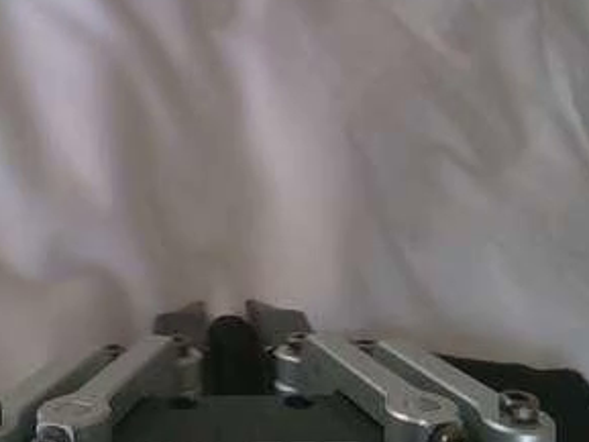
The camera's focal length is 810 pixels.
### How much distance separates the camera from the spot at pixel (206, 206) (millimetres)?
251 millimetres

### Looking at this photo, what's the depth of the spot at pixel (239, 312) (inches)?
8.8 inches

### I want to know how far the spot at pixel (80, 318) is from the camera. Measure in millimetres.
193 millimetres

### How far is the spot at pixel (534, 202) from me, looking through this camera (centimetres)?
36.7 centimetres

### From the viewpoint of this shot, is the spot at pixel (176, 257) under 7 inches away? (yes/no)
no

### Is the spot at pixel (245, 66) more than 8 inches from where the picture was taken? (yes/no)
yes

